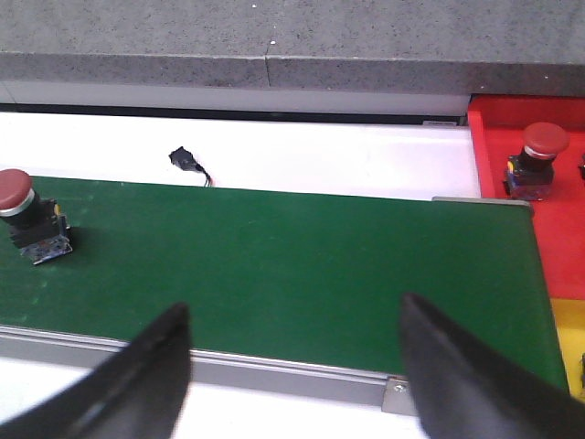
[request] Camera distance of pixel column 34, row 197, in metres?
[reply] Around 0.333 metres.
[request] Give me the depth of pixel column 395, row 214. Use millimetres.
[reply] Around 361 millimetres.
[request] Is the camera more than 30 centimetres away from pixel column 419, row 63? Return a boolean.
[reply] True
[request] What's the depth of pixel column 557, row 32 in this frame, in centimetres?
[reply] Around 45.7 centimetres.
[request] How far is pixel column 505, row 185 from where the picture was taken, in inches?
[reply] Around 17.6 inches.
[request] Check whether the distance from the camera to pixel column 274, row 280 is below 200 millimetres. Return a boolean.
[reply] False
